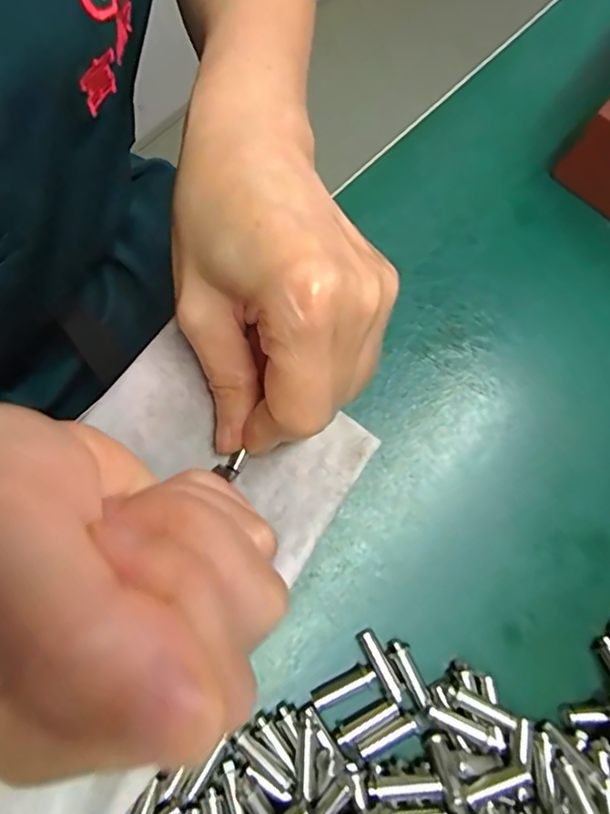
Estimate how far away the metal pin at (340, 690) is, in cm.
17.7
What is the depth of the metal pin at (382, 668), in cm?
18.1
